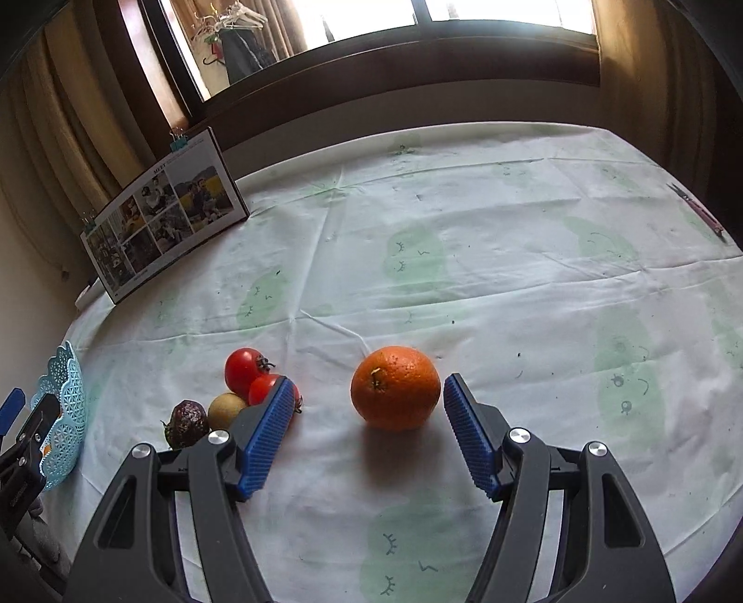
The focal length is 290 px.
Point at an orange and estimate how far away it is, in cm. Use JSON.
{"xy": [395, 384], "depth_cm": 11.0}
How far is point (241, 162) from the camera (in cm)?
64.1
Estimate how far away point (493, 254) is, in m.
0.184
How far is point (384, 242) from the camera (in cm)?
22.3
